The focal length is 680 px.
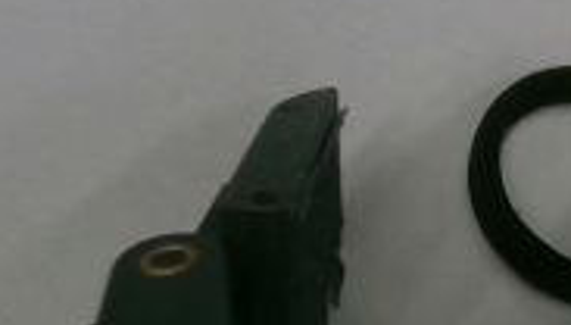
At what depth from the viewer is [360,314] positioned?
0.12 metres

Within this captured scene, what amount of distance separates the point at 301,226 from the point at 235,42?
69 millimetres

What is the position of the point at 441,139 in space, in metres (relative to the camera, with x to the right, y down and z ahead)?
(0.030, -0.004, 0.125)

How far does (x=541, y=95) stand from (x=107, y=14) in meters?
0.09

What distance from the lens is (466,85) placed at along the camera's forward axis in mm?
128

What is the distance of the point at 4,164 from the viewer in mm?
128

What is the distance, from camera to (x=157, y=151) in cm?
12.7

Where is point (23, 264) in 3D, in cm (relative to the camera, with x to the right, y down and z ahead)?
(-4.2, 1.6, 12.2)

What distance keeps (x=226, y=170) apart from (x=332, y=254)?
0.04 meters

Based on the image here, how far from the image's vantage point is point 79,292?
120mm

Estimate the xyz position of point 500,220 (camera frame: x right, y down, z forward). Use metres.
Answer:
(0.038, 0.010, 0.116)

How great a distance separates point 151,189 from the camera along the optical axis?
0.12 metres

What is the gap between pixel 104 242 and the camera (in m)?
0.12

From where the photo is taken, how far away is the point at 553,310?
0.11m

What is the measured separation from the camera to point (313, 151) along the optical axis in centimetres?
8.3
